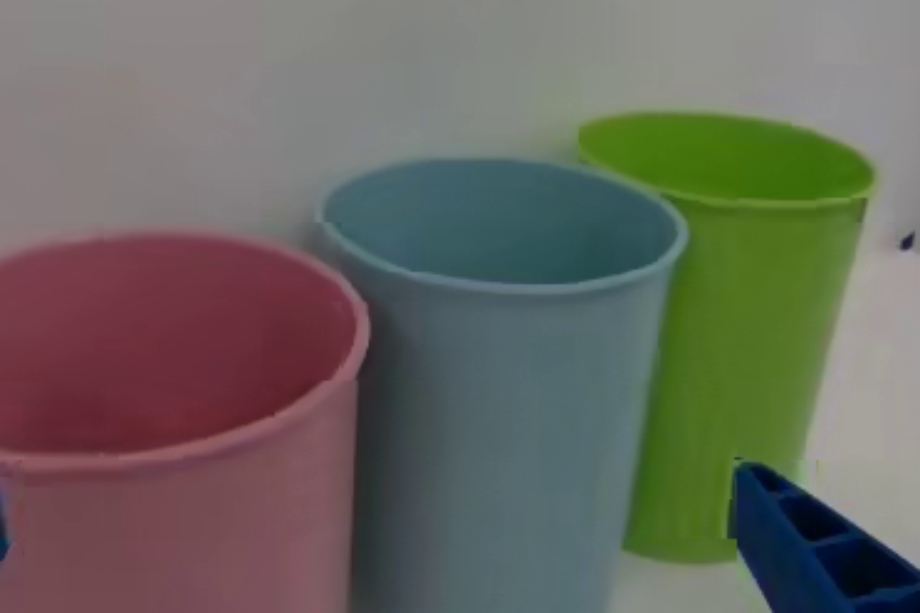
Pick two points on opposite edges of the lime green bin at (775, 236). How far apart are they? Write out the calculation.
Actual size ~ 26.3 cm
Opposite edges: (727, 117), (727, 557)
Apparent size = 557 - 117 = 440 px
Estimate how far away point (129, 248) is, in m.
0.408
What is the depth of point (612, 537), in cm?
46.1
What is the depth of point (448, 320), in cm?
38.0
